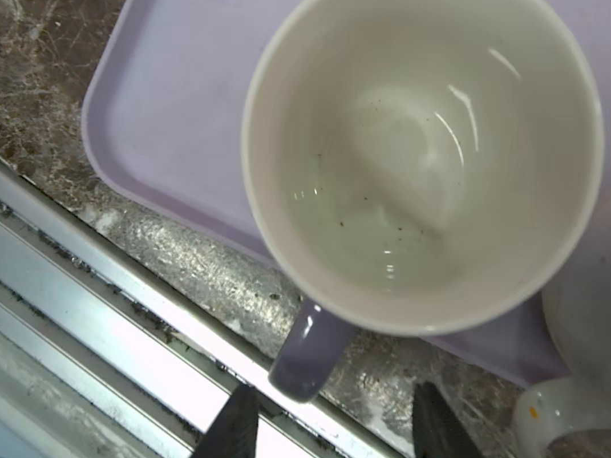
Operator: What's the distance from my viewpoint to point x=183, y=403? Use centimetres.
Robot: Depth: 19.6 centimetres.
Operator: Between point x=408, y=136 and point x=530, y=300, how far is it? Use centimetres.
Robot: roughly 8.8 centimetres
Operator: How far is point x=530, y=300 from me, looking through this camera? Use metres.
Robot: It's 0.168 metres away.
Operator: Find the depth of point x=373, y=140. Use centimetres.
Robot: I'd estimate 16.0 centimetres.
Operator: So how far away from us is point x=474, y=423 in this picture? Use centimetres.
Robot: Depth: 17.8 centimetres.
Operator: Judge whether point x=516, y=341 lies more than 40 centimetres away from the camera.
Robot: Nope
